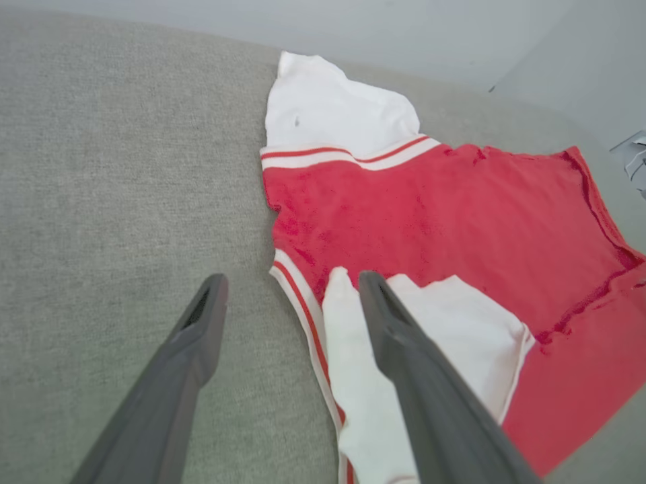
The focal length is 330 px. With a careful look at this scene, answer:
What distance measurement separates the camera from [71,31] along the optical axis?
21.9cm

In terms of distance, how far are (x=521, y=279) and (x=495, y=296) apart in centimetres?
4.1

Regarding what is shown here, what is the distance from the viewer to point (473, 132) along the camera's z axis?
1.186ft

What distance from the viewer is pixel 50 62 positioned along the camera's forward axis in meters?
0.20

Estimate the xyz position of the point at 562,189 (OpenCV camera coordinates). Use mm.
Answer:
(264, -59, 381)

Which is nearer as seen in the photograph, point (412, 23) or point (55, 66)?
point (55, 66)

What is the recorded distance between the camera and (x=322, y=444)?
16.5 centimetres

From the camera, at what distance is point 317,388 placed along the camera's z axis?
174 mm

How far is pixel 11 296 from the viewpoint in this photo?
0.445 ft

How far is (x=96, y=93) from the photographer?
0.20 m

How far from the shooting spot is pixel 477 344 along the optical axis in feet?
0.68

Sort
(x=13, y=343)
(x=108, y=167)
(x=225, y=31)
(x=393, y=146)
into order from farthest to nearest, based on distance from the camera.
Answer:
(x=225, y=31), (x=393, y=146), (x=108, y=167), (x=13, y=343)

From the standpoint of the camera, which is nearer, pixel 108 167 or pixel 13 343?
pixel 13 343

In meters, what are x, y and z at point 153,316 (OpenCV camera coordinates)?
(-0.083, 0.036, 0.156)

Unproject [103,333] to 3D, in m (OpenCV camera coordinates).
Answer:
(-0.101, 0.042, 0.145)

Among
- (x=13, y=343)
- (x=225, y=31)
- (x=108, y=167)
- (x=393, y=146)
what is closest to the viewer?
(x=13, y=343)

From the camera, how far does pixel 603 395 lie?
0.852 feet

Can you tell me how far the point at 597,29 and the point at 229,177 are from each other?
33.06 inches

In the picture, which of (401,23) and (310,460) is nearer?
(310,460)

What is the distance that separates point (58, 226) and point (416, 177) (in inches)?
9.41

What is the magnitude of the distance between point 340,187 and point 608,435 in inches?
11.12

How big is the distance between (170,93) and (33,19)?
11.8cm

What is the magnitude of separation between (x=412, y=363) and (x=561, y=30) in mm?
833
